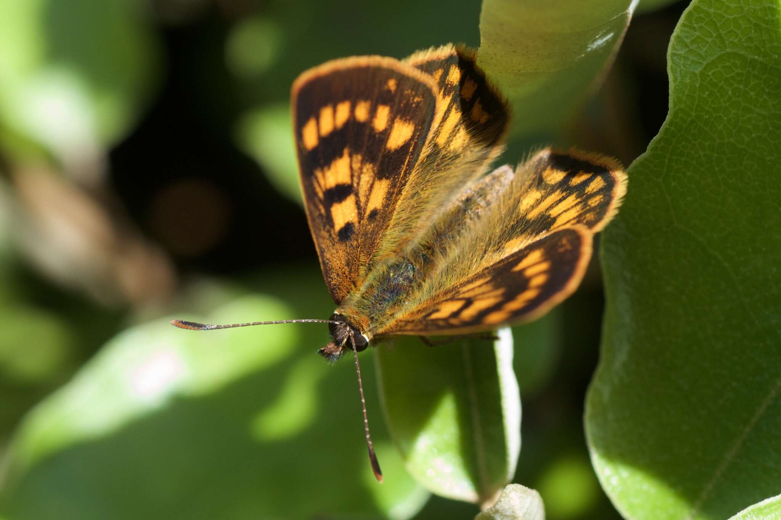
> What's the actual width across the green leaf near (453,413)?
0.007 m
